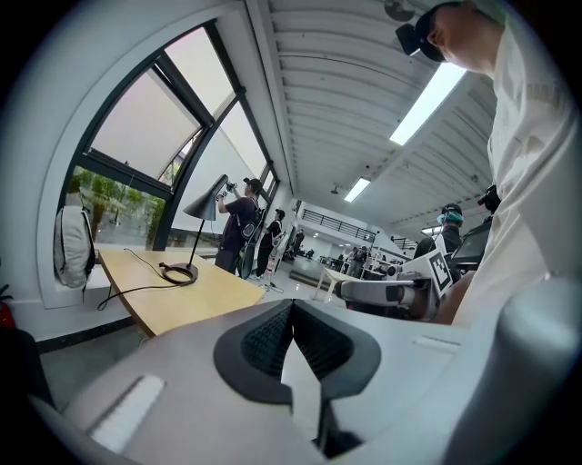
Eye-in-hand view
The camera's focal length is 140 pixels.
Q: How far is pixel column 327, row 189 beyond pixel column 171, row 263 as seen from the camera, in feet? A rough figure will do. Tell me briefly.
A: Roughly 11 feet.
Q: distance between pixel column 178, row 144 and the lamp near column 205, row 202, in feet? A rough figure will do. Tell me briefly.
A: 4 feet or so.
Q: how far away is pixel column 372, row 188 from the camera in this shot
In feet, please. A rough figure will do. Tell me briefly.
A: 10 feet, roughly.
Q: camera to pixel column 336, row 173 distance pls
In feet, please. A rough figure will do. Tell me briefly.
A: 10 feet or so.
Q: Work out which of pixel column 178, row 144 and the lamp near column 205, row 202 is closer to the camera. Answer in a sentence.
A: The closer one is the lamp near column 205, row 202.
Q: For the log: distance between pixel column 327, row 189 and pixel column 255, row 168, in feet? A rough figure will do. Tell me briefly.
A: Estimated: 8 feet.
